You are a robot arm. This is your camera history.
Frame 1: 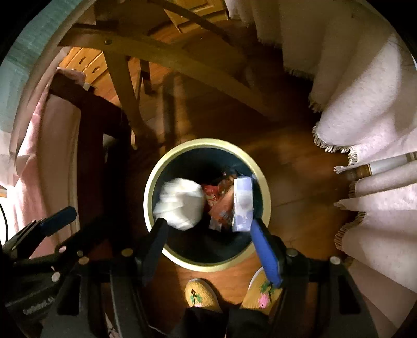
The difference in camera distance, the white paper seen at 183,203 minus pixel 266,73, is -16 centimetres.
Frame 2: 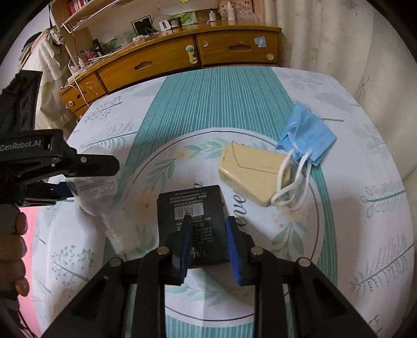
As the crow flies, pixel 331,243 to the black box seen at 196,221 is 12 centimetres.
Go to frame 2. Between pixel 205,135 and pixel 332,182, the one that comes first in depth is pixel 332,182.
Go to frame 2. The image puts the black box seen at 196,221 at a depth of 12 centimetres.
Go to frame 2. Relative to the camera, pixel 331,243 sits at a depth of 10 centimetres.
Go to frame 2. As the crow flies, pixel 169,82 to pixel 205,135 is 19 centimetres.
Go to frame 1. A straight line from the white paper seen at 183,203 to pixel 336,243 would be 48 centimetres long.
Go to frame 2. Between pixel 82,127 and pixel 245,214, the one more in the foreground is pixel 245,214.
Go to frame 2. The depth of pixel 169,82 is 28 centimetres.
